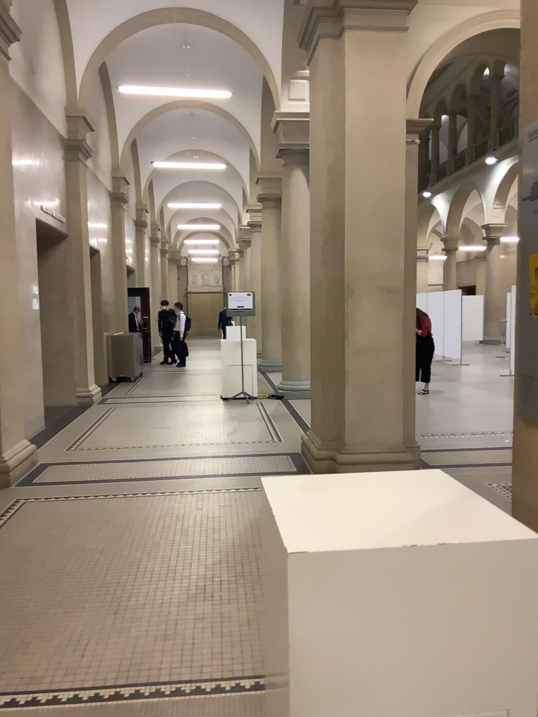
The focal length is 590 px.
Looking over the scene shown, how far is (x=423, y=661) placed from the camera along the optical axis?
4.49 ft

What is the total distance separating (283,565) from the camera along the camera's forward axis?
1515mm

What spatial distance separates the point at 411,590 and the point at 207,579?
7.22 ft

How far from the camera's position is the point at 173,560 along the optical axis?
3.57 m

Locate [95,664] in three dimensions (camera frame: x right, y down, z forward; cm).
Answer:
(-74, 135, 256)

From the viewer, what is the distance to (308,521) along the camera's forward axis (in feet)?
4.90

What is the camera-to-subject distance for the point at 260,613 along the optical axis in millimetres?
1703

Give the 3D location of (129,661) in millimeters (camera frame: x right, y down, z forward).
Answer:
(-602, 1346, 2578)

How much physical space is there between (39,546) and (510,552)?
3.27 metres

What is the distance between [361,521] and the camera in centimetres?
149

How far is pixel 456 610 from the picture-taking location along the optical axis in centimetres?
137

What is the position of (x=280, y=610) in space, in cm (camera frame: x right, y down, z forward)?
(3, 70, 160)

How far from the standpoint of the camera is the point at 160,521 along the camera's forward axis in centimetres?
422

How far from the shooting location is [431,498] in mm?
1646
